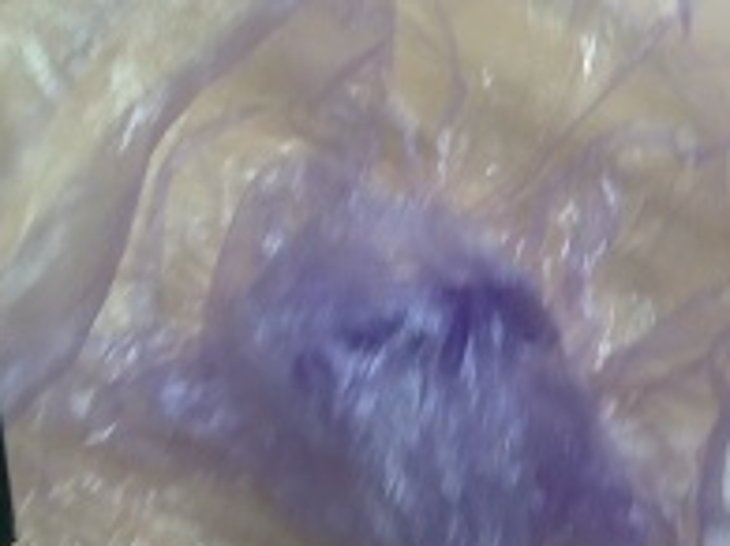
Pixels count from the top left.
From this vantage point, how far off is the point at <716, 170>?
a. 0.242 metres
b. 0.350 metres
a

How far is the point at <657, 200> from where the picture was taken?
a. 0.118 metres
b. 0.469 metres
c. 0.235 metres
c

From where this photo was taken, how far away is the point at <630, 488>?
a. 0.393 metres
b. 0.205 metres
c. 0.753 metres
b

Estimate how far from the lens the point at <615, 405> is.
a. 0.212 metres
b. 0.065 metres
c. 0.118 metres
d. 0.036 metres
a

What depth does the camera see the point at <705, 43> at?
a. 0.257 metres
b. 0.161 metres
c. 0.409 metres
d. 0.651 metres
a

